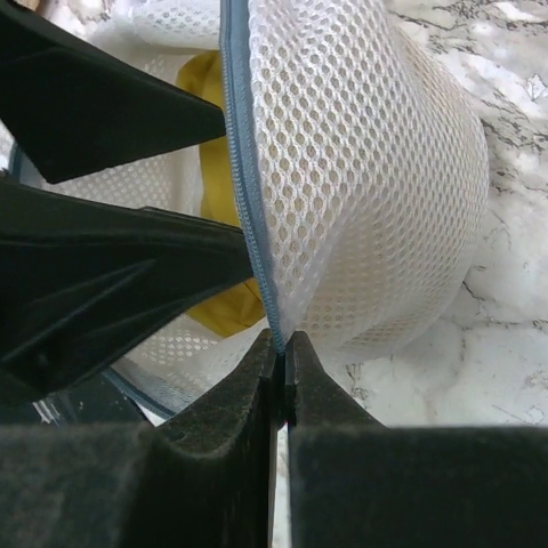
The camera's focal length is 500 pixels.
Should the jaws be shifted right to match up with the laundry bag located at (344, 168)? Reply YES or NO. YES
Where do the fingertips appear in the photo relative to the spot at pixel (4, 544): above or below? In the photo, the fingertips are above the spot at pixel (4, 544).
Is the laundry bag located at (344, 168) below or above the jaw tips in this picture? In the picture, the laundry bag located at (344, 168) is above the jaw tips.
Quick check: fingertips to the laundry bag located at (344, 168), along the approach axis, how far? The laundry bag located at (344, 168): 0.9 inches.
